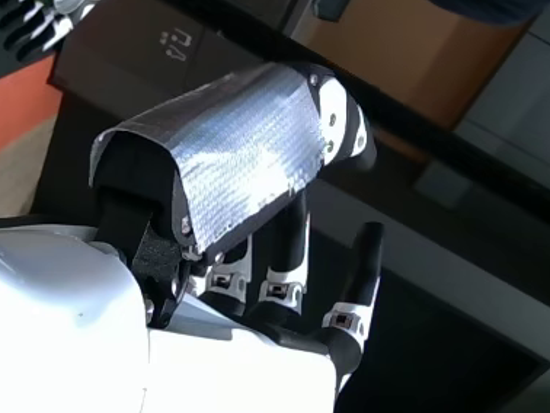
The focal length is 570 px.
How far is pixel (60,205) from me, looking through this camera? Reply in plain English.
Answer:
In this image, the depth of pixel (60,205) is roughly 3.367m.
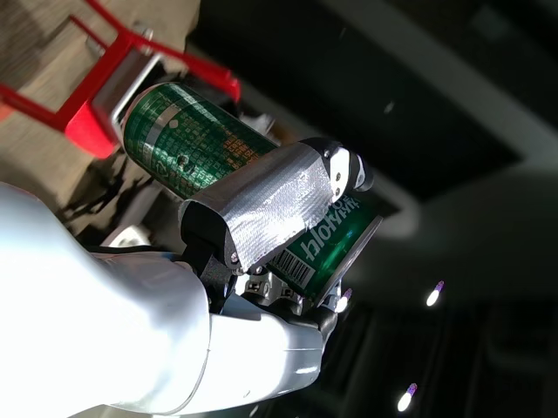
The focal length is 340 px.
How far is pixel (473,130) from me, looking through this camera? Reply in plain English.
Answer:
In this image, the depth of pixel (473,130) is roughly 2.260m.
